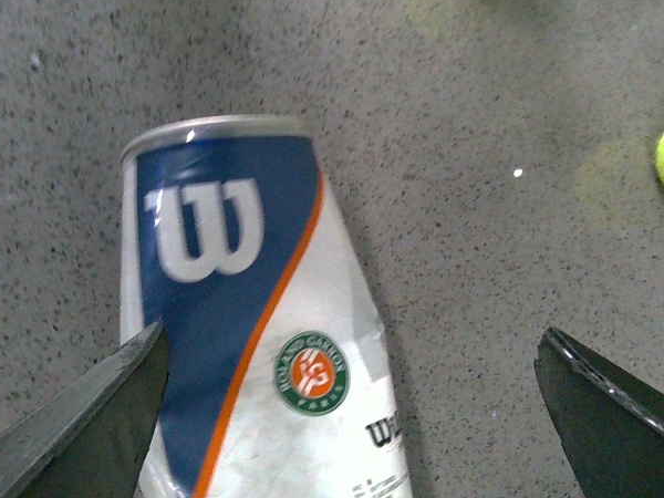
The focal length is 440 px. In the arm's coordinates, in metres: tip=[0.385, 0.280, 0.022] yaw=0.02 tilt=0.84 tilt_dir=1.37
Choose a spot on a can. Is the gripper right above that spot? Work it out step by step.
Can: at (232, 299)
Going straight down, the gripper lands at: (296, 347)
Offset right in the image ≈ -0.023 m
Offset up in the image ≈ 0.013 m
Image right, in the arm's axes = (cos(yaw), sin(yaw)) = (cos(0.02), sin(0.02)) = (1.000, 0.020)
Image up, in the arm's axes = (-sin(yaw), cos(yaw)) = (-0.020, 1.000)
Move = offset right × image right + offset up × image up = -0.023 × (1.000, 0.020) + 0.013 × (-0.020, 1.000) = (-0.023, 0.013) m
Target = tip + move = (0.385, 0.280) + (-0.023, 0.013) = (0.362, 0.293) m
Distance to move = √((-0.023)² + 0.013²) = 0.026 m
Lined up (within 0.02 m)? 0.026 ≥ 0.02, so no
